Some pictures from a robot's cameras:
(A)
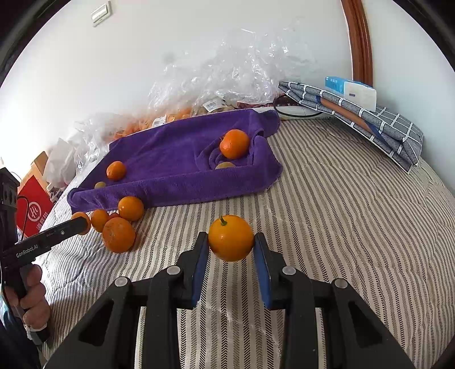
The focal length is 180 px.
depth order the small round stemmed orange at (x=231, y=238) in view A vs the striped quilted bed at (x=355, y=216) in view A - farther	the striped quilted bed
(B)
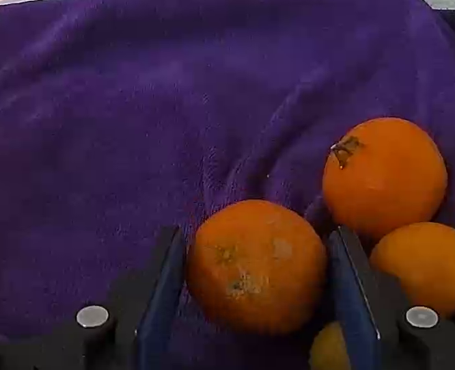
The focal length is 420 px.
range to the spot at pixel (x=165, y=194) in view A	19.7 centimetres
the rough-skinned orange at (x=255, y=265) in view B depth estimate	10.6 centimetres
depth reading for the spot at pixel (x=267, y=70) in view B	20.5 centimetres
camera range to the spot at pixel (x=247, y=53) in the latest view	21.5 centimetres
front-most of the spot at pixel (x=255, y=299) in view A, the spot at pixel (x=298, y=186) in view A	the spot at pixel (x=255, y=299) in view A
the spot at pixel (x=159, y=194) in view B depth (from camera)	17.0 centimetres
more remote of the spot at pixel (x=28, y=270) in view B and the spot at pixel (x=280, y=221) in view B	the spot at pixel (x=28, y=270) in view B
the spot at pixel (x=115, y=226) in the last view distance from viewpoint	16.5 centimetres
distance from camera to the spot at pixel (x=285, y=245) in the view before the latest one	14.5 centimetres
